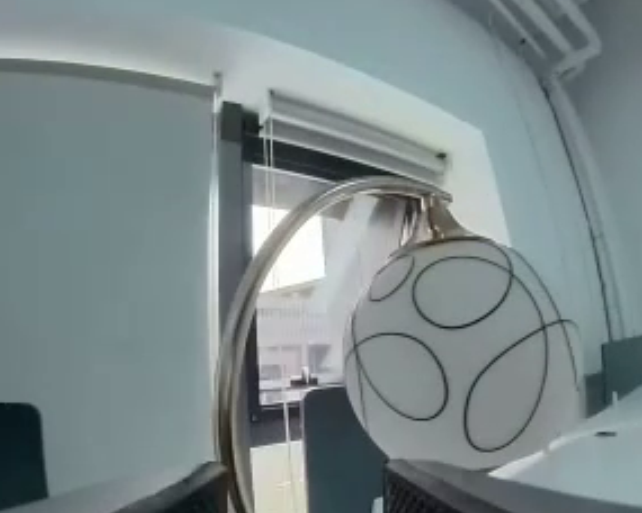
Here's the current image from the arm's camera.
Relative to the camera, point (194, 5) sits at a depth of 64.7 cm.
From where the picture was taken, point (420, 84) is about 98.0 cm away.
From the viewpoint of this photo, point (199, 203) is 67.5 cm away.
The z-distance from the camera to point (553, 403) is 11.5 cm.
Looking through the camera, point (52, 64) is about 59.5 cm away.
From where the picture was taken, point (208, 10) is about 65.9 cm away.
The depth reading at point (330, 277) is 99.8 cm.
